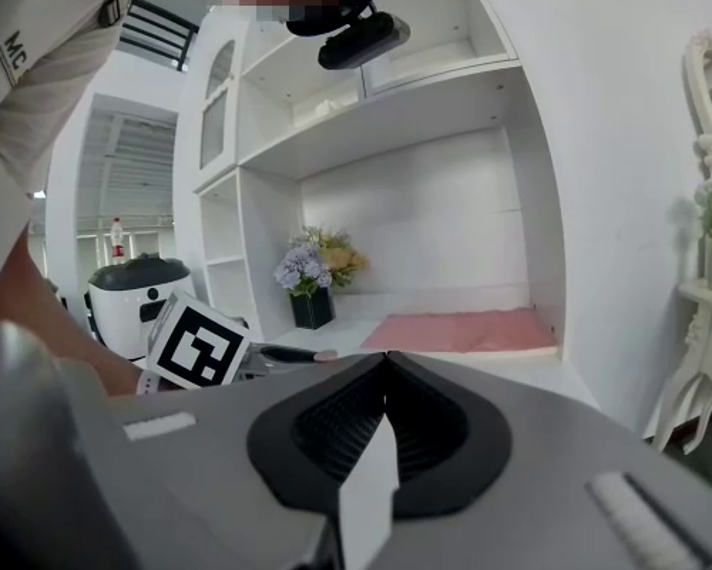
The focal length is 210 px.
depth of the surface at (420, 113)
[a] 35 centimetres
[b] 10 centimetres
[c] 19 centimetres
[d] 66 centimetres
[a]
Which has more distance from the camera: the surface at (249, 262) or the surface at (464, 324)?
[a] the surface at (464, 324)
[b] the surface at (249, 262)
[b]
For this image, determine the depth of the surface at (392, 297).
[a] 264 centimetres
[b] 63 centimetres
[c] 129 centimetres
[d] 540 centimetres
[b]
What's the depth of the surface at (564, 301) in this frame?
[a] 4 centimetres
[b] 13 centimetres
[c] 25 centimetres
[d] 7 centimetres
[c]
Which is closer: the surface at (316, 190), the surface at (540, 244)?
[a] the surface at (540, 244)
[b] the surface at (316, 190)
[a]
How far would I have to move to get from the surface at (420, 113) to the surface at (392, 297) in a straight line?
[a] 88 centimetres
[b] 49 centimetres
[b]
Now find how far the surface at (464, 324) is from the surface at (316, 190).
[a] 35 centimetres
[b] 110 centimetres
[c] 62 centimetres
[c]
